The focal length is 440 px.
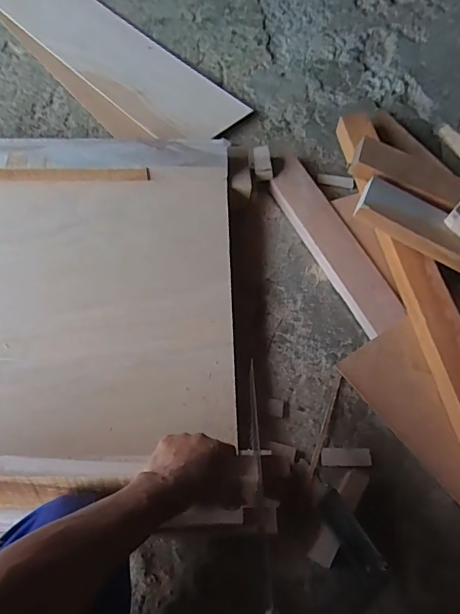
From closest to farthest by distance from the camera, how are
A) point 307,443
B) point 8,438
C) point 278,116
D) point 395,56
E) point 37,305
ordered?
point 8,438, point 307,443, point 37,305, point 278,116, point 395,56

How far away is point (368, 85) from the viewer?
1236 millimetres

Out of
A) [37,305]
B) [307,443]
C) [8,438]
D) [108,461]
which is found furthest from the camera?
[37,305]

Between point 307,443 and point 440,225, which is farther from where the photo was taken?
point 440,225

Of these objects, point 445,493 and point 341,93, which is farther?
point 341,93

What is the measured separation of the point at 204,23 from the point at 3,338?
1.067 metres

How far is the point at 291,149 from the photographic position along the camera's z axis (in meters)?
1.087

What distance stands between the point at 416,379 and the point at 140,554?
0.517 m

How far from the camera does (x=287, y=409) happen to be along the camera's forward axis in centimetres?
73.4

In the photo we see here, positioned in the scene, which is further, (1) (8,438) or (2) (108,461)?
(1) (8,438)

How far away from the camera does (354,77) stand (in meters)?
1.254

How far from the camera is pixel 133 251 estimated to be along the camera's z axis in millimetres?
855

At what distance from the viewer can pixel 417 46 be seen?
133.4 centimetres

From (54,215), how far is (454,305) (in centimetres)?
74.0

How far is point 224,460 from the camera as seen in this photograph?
500mm

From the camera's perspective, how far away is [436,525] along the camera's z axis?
62.8cm

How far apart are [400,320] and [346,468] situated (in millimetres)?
278

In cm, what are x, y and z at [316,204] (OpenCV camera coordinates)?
(17.2, -19.9, 94.4)

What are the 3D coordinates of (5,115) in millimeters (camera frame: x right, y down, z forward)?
(-546, -453, 1135)

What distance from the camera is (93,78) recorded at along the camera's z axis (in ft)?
3.937

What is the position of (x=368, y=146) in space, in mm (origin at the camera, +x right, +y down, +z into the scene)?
(243, -275, 851)

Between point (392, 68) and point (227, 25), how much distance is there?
1.497ft

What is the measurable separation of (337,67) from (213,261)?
0.749 metres
